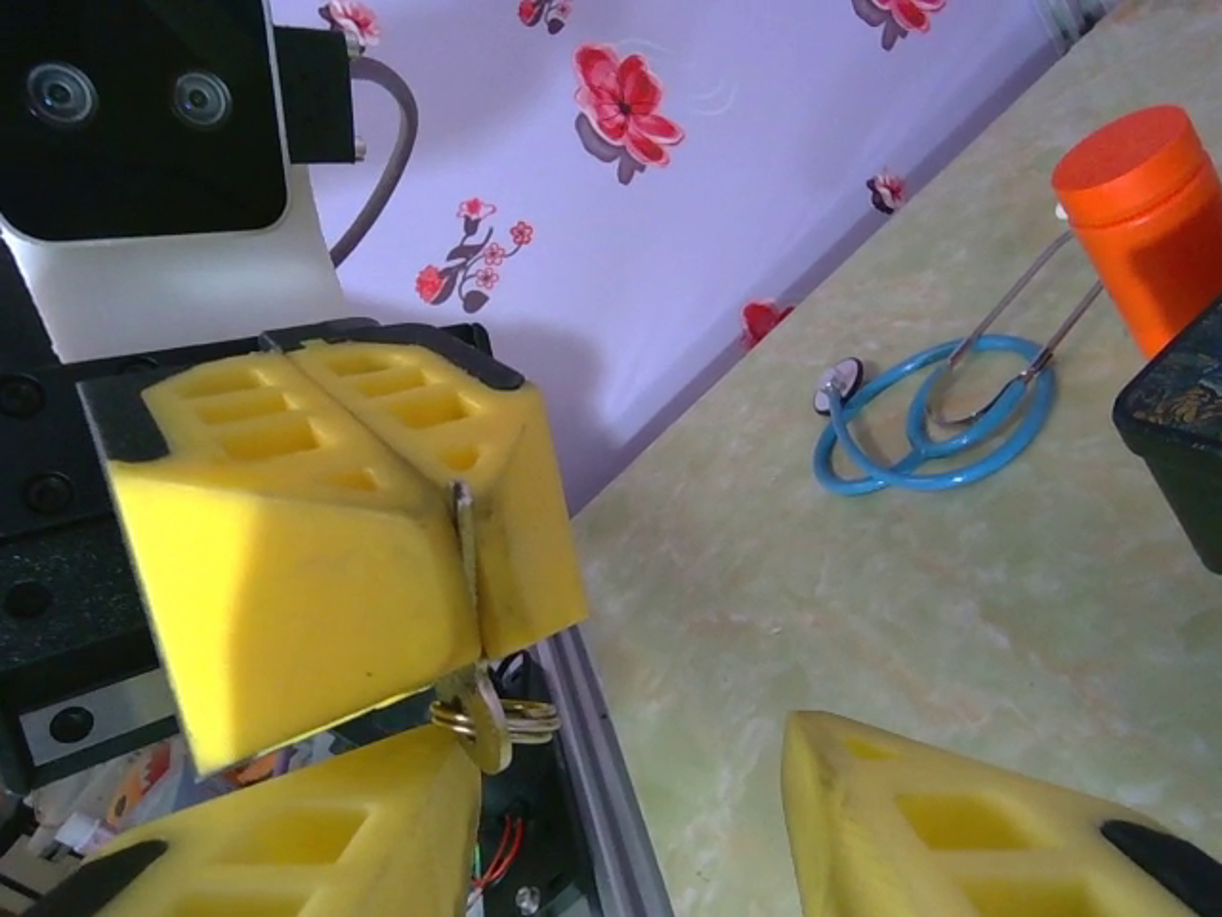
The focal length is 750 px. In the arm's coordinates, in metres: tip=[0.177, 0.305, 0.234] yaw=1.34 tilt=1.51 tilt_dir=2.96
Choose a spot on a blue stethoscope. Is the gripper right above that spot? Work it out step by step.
Blue stethoscope: at (1020, 405)
Spot straight below the gripper: (630, 751)
Error right in the image ≈ 0.107 m
Error up in the image ≈ 0.299 m
Image right, in the arm's axes = (cos(yaw), sin(yaw)) = (cos(1.34), sin(1.34)) = (0.229, 0.973)
Image up, in the arm's axes = (-sin(yaw), cos(yaw)) = (-0.973, 0.229)
Move = error right * image right + error up * image up = 0.107 * (0.229, 0.973) + 0.299 * (-0.973, 0.229) = (-0.266, 0.173) m
New position = tip + move = (0.177, 0.305) + (-0.266, 0.173) = (-0.089, 0.478) m
Length of the move = sqrt((-0.266)^2 + 0.173^2) = 0.317 m
Lined up (within 0.02 m)? 0.317 >= 0.02, so no
